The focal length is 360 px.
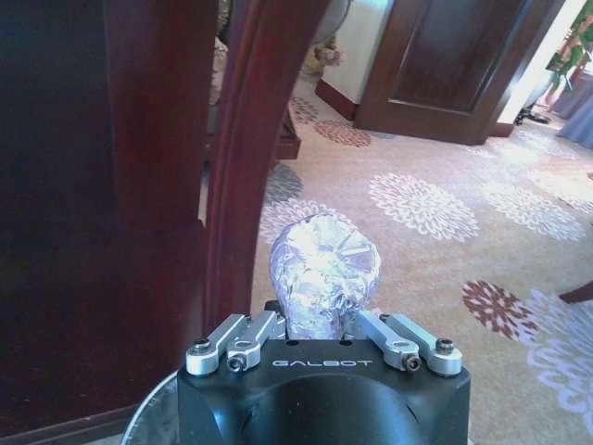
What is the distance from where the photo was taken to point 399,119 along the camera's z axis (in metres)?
1.93

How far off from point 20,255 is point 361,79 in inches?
66.37

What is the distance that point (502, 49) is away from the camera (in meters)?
1.81

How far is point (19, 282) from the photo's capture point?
649mm

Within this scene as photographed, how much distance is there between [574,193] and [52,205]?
7.444 ft

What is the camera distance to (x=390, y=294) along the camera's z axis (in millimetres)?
953

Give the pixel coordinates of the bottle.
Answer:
(324,264)

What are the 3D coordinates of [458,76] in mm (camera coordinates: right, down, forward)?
(854, -764, 1855)

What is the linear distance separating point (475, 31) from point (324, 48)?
1.03 m

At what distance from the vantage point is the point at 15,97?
0.59 metres

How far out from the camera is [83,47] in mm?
591

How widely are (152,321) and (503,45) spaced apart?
2.04m

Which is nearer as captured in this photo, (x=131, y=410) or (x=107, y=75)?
(x=131, y=410)

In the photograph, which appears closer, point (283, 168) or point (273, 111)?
point (273, 111)

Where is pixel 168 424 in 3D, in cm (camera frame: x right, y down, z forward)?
(-13.6, 21.9, 39.3)

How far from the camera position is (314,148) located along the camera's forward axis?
159.2 centimetres

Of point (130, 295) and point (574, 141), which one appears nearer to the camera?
point (130, 295)

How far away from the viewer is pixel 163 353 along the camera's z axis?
611 mm
